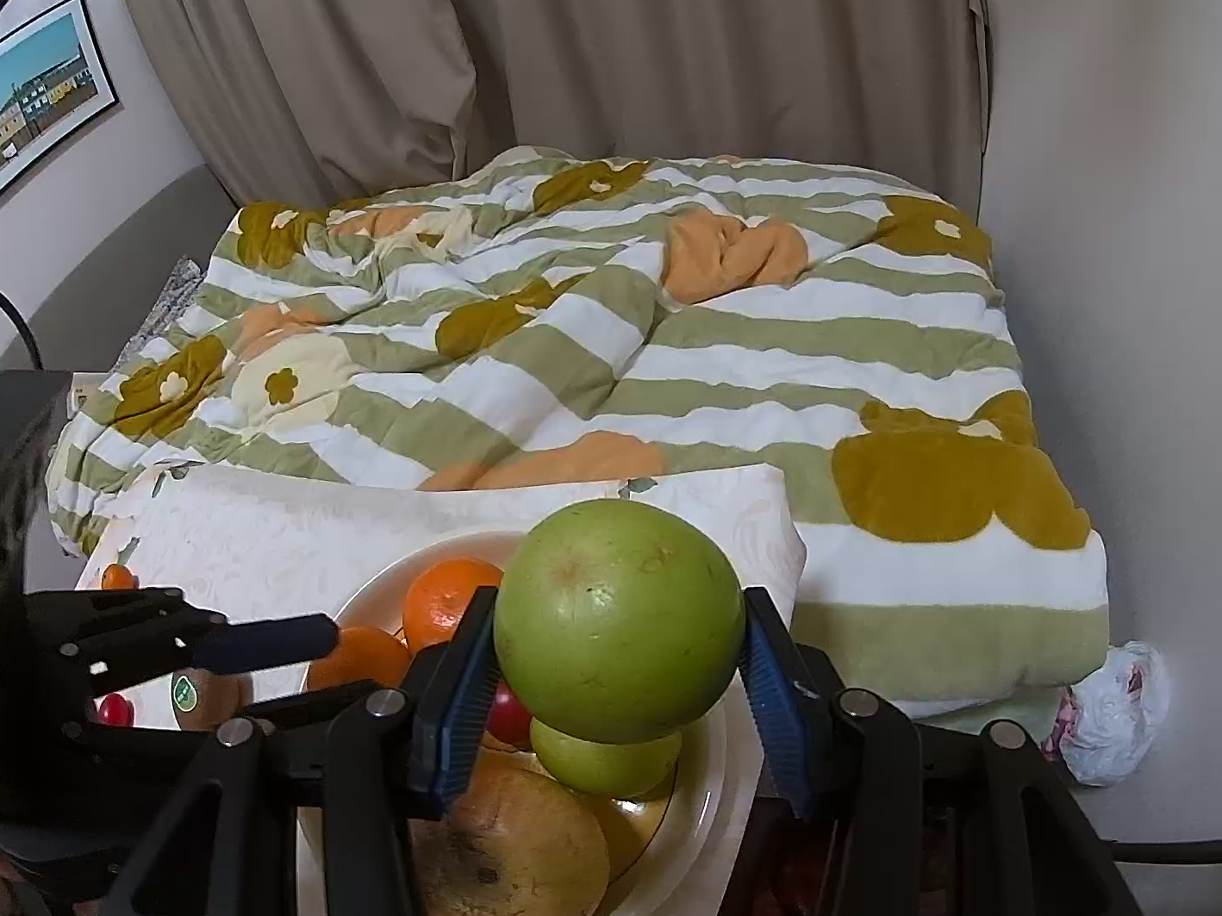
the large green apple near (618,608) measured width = 5 centimetres.
